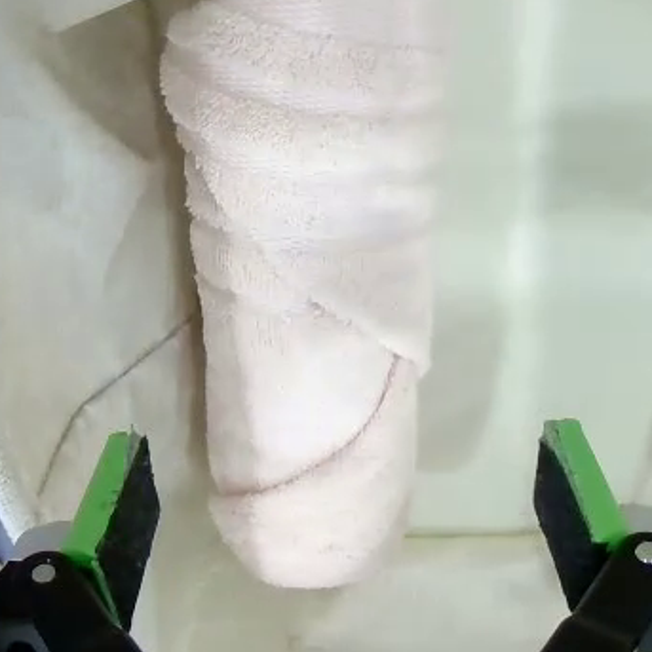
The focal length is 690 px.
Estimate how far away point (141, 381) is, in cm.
22.1
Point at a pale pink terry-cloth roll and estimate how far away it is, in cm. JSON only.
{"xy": [301, 75], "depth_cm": 15.8}
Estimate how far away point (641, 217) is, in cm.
23.6
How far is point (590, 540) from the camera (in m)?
0.101
